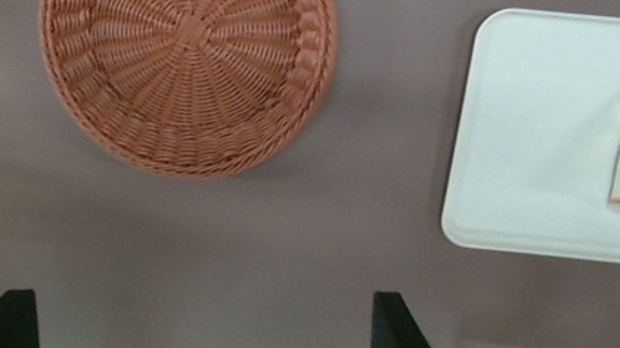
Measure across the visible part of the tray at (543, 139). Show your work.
True size ≈ 26.6 cm
Edge pixels: (579, 256), (601, 17)
Size in pixels = sqrt((601 - 579)^2 + (256 - 17)^2) = 240 px
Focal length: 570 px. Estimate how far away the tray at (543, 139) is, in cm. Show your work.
Distance = focal length * true size / size in pixels = 570 * 26.6 / 240 = 63.2 cm
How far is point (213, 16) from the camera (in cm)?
58.9
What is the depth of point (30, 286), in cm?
71.1
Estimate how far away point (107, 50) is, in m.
0.610
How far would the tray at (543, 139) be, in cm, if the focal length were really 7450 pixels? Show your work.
Distance = focal length * true size / size in pixels = 7450 * 26.6 / 240 = 825.7 cm
